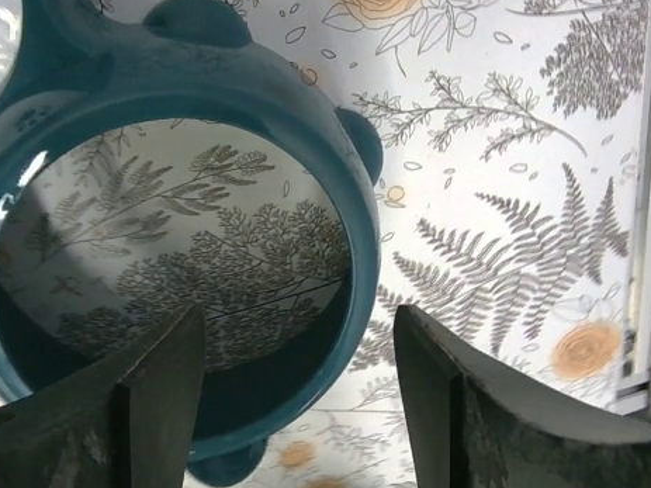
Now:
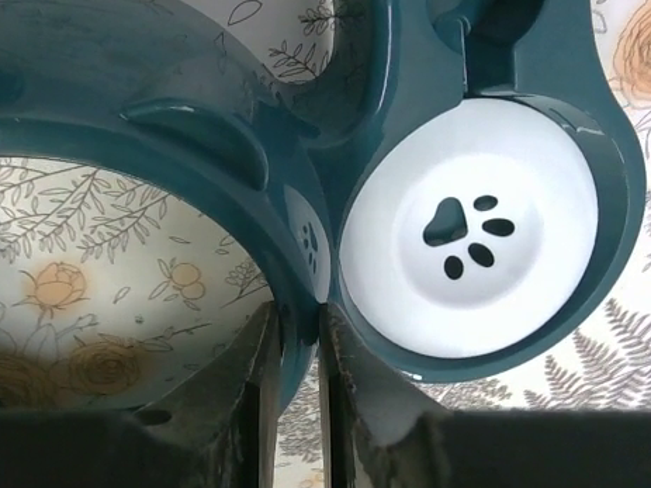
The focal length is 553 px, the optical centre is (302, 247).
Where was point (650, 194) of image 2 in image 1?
[422, 111]
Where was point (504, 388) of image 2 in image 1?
hidden
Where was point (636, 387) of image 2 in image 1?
[484, 305]
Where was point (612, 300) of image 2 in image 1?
[422, 220]
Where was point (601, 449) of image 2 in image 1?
on the gripper
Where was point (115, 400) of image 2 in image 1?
out of view
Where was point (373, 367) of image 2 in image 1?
on the gripper
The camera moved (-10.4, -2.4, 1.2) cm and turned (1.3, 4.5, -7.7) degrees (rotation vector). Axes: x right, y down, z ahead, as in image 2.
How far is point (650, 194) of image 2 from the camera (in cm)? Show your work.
In image 1: (422, 111)
Lens distortion: small
With the camera's turn undone = (422, 111) rotated by (-1.3, -4.5, 7.7) degrees = (393, 140)
Disparity in x = 393 - 650 = -257 px
Pixels from centre = 393 - 302 = 91 px
Depth = (focal length * move right - pixels from centre * move ahead) / disparity = (553 * (-10.4) - 91 * 1.2) / (-257) = (-5751.2 - 109.2) / (-257) = -5860.4 / (-257) = 22.8 cm
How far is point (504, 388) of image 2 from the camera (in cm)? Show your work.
In image 1: hidden, so can't triangulate
Estimated depth ~ 26.1 cm
